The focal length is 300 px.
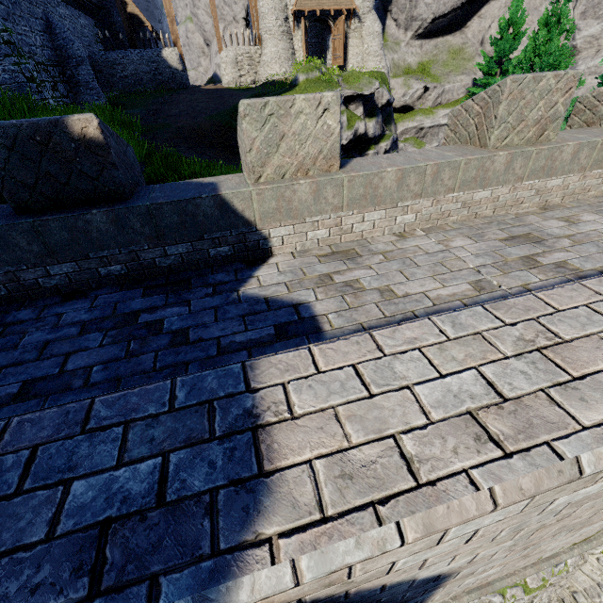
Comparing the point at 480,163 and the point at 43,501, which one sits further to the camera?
the point at 480,163

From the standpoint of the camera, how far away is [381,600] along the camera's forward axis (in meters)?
1.65

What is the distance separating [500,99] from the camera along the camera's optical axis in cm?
462

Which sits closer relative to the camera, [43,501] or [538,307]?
[43,501]

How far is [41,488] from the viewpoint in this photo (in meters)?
1.19

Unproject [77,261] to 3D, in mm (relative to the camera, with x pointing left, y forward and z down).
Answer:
(3004, 4047, -537)

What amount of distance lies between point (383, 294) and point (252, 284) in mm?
1760

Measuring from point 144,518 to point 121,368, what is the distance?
2.32m

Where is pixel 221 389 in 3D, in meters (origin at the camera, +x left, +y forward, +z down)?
(0.40, 1.51, 0.44)

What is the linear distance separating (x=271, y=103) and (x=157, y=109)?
2310 cm

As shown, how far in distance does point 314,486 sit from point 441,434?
57 cm

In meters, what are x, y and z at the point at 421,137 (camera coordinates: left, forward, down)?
(-13.52, 33.94, -18.51)

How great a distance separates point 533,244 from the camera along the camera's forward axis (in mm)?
4484

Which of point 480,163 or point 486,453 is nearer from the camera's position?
point 486,453

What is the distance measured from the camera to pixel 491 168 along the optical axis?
4.88 metres

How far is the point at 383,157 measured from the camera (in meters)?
5.02

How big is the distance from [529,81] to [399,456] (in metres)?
5.96

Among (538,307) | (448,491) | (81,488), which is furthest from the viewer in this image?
(538,307)

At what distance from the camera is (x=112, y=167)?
3.77m

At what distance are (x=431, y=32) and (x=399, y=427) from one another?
4619 cm

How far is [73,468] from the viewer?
1.24 metres

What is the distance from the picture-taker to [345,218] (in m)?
4.71

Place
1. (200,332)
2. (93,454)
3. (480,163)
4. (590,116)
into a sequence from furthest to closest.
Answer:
(590,116) > (480,163) > (200,332) > (93,454)
